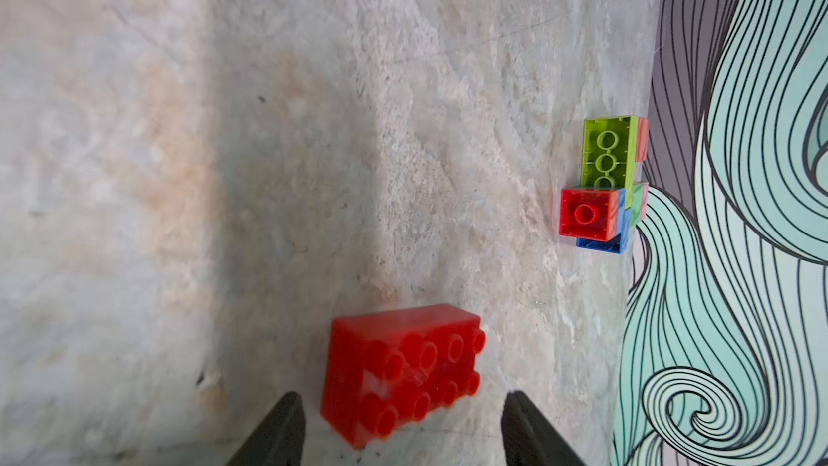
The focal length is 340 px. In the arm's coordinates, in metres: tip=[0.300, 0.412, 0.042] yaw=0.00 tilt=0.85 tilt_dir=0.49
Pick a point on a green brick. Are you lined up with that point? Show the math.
Green brick: pixel (608, 133)
Where the gripper would land if it went straight down: (378, 397)
Error right in the picture ≈ 0.235 m
Error up in the picture ≈ 0.096 m
Picture right, in the arm's axes = (cos(yaw), sin(yaw)) = (cos(0.00), sin(0.00)) = (1.000, 0.000)
Picture up, in the arm's axes = (-sin(yaw), cos(yaw)) = (0.000, 1.000)
Move = error right × picture right + error up × picture up = 0.235 × (1.000, 0.000) + 0.096 × (0.000, 1.000) = (0.235, 0.096) m
New position = tip + move = (0.300, 0.412) + (0.235, 0.096) = (0.535, 0.508) m
Length of the move = √(0.235² + 0.096²) = 0.254 m
Lined up (within 0.02 m)? 0.254 ≥ 0.02, so no
